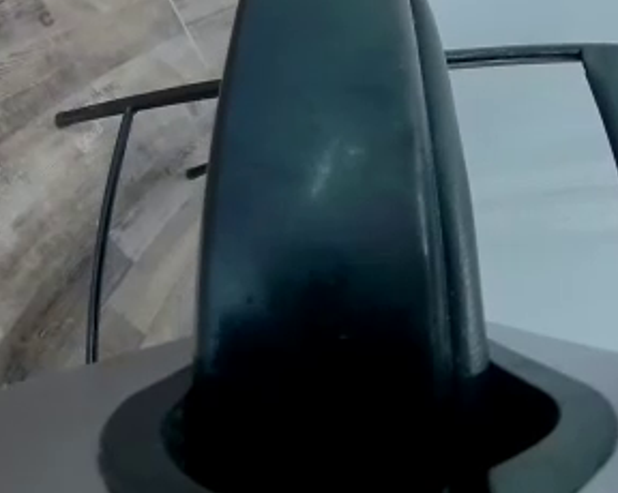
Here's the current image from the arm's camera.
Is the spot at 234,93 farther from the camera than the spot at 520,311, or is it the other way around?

My answer is the spot at 520,311.

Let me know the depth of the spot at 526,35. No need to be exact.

Roughly 77cm from the viewpoint.

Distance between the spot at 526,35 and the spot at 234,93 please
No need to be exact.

Looks like 120cm.

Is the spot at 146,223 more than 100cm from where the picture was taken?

no

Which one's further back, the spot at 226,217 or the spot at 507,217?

The spot at 507,217 is the more distant one.

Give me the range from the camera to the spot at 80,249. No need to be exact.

Around 51cm.

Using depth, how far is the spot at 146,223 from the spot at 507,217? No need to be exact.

They're about 91cm apart.

